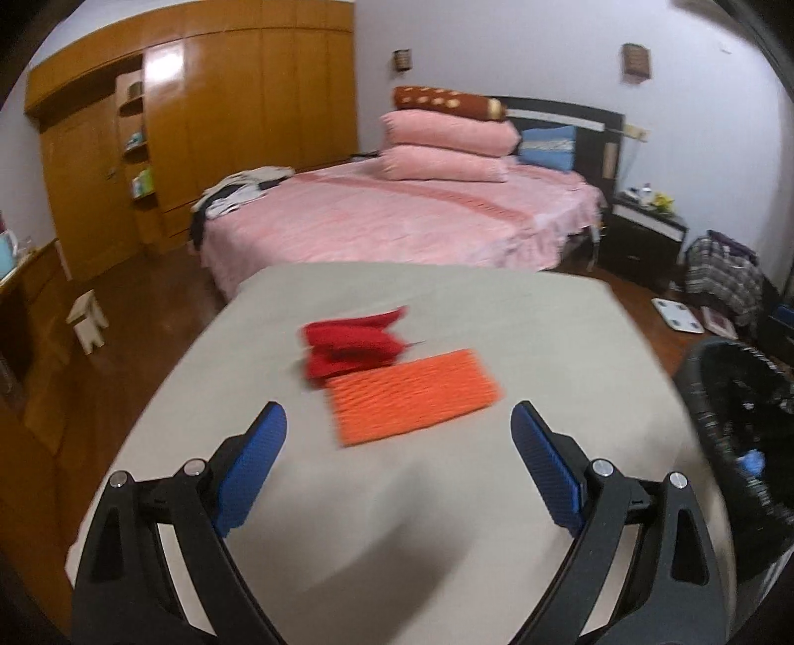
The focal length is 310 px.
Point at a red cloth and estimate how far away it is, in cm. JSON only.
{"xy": [346, 346], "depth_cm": 24.1}
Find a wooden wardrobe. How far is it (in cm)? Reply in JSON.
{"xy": [249, 84], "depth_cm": 193.5}
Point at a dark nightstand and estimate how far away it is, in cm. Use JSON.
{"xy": [640, 245], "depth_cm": 130.4}
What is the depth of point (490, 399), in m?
0.24
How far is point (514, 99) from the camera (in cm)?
169.8
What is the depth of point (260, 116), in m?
2.22
